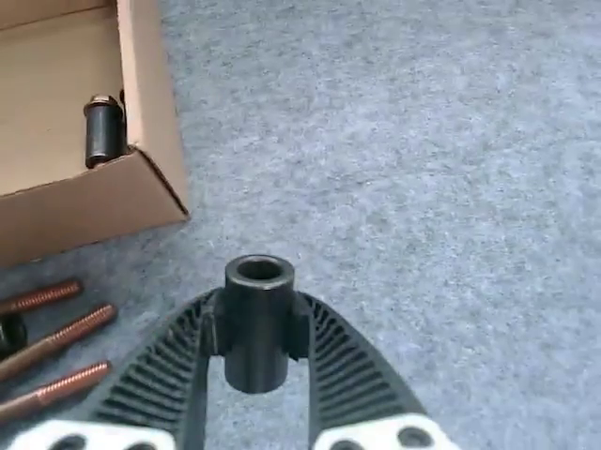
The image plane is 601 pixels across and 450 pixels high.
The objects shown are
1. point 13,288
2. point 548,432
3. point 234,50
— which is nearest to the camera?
point 548,432

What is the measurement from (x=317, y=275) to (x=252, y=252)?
3.3 cm

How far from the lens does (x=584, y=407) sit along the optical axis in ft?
0.549

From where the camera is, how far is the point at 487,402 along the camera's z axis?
6.72 inches

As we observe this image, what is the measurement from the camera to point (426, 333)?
18.3cm

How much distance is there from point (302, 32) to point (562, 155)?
0.162 m

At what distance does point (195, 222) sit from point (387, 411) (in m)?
0.153

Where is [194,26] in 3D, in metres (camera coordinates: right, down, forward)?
(-0.071, -0.126, 0.269)

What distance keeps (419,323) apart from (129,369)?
130mm

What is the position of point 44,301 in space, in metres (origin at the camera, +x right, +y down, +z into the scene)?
(-0.120, 0.035, 0.194)

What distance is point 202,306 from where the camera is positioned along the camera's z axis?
113 mm

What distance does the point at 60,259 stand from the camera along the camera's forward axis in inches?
8.19

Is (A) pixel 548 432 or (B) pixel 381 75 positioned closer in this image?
(A) pixel 548 432

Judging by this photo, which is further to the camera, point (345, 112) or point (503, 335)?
point (345, 112)

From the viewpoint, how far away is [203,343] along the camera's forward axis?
0.339ft

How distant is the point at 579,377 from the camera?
17.2 centimetres

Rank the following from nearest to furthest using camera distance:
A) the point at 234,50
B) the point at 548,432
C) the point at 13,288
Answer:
the point at 548,432 → the point at 13,288 → the point at 234,50

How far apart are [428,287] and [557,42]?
0.168 metres

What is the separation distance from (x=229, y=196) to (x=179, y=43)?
11.6 centimetres

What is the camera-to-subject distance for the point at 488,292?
188 mm

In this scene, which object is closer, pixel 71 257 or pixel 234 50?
pixel 71 257

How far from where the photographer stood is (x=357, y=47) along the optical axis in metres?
0.251

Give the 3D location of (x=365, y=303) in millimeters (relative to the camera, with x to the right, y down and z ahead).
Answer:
(26, 35, 189)
